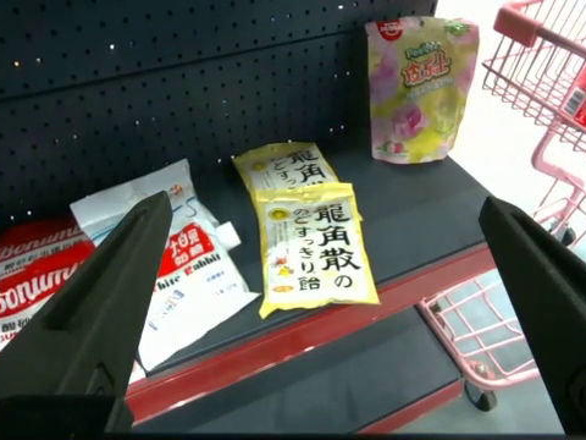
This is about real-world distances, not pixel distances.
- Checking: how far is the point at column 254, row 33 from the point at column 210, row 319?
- About 367 millimetres.
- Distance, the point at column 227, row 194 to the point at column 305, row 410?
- About 469 millimetres.
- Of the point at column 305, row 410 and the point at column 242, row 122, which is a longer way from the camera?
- The point at column 305, row 410.
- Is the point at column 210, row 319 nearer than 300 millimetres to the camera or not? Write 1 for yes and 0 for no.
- 0
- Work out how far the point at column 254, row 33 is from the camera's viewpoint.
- About 527 millimetres.
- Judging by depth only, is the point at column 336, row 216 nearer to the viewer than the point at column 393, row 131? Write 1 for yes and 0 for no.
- 1
